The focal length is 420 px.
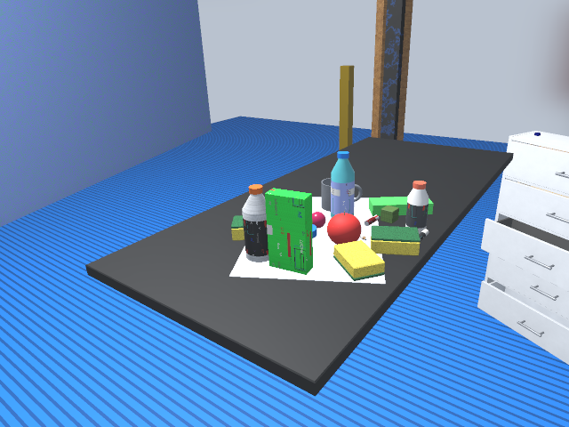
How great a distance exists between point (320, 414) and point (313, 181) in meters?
0.840

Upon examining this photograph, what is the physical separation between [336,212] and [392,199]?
0.170m

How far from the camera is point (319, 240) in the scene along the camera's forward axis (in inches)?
40.38

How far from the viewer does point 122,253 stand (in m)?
1.005

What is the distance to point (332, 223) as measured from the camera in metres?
0.969

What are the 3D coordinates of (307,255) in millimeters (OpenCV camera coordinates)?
(47, 87, 870)

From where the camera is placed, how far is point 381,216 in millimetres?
1113

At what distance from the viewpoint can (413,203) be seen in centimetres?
101.4

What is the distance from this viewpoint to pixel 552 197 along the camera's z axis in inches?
63.84

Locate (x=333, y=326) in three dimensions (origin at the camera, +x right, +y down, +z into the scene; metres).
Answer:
(0.085, 0.196, 0.725)

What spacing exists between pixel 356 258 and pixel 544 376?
126.9cm

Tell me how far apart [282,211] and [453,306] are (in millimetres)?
1548

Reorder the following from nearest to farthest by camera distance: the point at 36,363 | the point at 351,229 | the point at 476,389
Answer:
the point at 351,229, the point at 476,389, the point at 36,363

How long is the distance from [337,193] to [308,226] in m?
0.272

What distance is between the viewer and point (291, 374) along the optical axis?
63.9 cm

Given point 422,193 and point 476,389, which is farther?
point 476,389

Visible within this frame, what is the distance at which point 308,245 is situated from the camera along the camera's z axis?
2.852ft

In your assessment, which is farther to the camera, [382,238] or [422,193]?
[422,193]

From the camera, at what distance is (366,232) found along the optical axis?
3.464ft

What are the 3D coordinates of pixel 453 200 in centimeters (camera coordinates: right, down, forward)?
(49.5, -3.8, 122.9)

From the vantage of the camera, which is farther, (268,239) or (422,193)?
(422,193)

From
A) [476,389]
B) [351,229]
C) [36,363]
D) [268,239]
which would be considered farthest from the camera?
[36,363]

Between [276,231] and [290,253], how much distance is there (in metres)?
0.056
